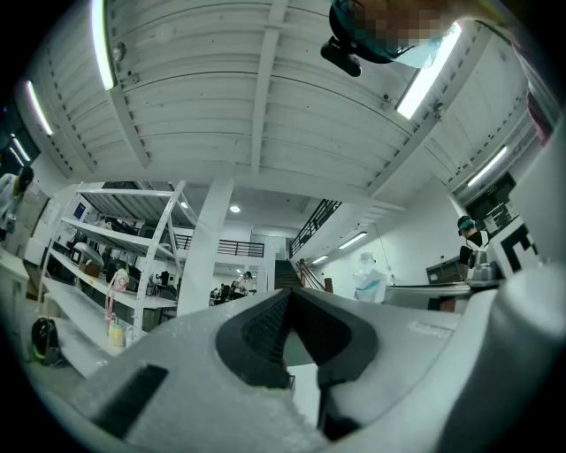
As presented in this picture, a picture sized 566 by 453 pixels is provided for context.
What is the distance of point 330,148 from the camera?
159.1cm

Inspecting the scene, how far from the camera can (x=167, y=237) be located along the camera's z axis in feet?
2.954

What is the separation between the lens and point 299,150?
5.400 ft

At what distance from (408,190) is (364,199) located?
3.739 ft

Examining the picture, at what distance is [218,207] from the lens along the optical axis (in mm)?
1413

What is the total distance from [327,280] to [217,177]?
324.6 centimetres

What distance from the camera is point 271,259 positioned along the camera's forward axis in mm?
3377

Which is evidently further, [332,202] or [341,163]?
[332,202]

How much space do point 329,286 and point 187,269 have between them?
3.092 m

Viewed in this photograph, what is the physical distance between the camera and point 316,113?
121.5 centimetres

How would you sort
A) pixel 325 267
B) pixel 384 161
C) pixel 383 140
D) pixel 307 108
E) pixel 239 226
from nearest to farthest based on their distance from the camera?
1. pixel 307 108
2. pixel 383 140
3. pixel 384 161
4. pixel 325 267
5. pixel 239 226

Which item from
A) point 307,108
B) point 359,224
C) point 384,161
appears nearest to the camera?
point 307,108

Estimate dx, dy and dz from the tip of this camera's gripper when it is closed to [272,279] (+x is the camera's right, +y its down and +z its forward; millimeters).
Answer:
(-321, 1259, 2902)

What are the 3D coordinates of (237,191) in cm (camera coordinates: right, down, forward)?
(-230.4, -153.7, 601.7)

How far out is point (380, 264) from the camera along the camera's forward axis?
9.735 feet

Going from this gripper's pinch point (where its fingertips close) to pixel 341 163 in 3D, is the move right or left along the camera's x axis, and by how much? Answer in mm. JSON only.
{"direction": "right", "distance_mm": 818}

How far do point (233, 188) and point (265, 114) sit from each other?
1062 millimetres

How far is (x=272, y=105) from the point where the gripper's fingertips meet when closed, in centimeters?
168.3

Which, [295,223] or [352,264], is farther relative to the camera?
[295,223]

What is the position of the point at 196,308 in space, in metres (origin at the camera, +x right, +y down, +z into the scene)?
(-0.786, 0.746, 0.929)

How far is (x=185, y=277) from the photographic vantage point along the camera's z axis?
0.974 m

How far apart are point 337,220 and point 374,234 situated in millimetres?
1239

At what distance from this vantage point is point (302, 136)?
1.470 m

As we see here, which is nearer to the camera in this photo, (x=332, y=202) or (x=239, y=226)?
(x=332, y=202)

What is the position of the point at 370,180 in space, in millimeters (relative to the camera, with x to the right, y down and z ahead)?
(1469, -752, 2050)

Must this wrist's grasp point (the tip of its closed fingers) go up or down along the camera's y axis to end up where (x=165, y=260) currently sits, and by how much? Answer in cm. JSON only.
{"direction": "down", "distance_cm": 32.9}

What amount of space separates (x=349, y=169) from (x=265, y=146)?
129.9 centimetres
